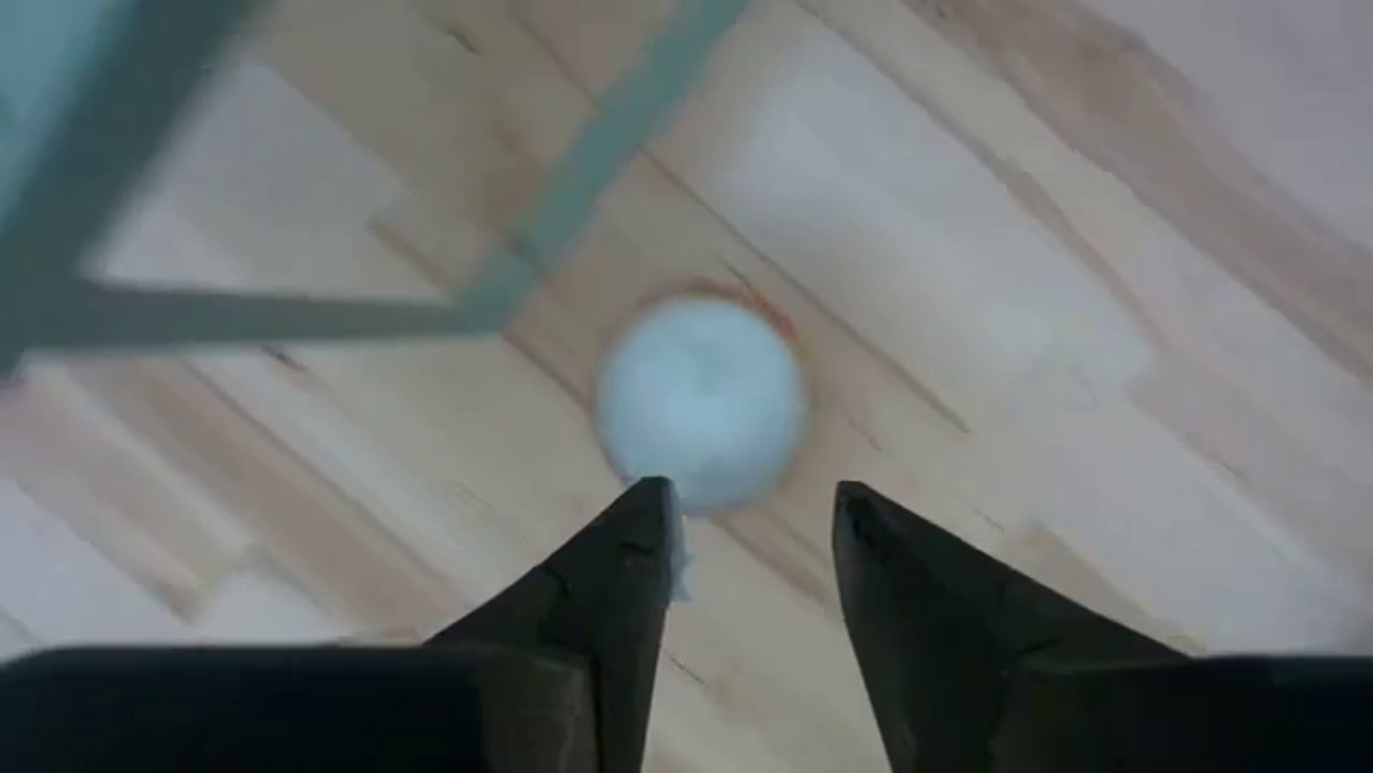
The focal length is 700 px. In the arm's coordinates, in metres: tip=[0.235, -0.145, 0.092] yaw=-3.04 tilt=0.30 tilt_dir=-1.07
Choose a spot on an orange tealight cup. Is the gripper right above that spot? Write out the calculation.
Orange tealight cup: pixel (702, 402)
Going straight down, the gripper lands at: (760, 437)
Gap right in the picture ~ -0.015 m
Gap up in the picture ~ 0.009 m
Picture right, in the arm's axes = (cos(yaw), sin(yaw)) = (cos(-3.04), sin(-3.04)) = (-0.995, -0.101)
Picture up, in the arm's axes = (-sin(yaw), cos(yaw)) = (0.101, -0.995)
Move = gap right * picture right + gap up * picture up = -0.015 * (-0.995, -0.101) + 0.009 * (0.101, -0.995) = (0.016, -0.007) m
Target = tip + move = (0.235, -0.145) + (0.016, -0.007) = (0.251, -0.152) m
Length of the move = sqrt(0.016**2 + (-0.007)**2) = 0.017 m
Lined up (within 0.02 m)? 0.017 < 0.02, so yes
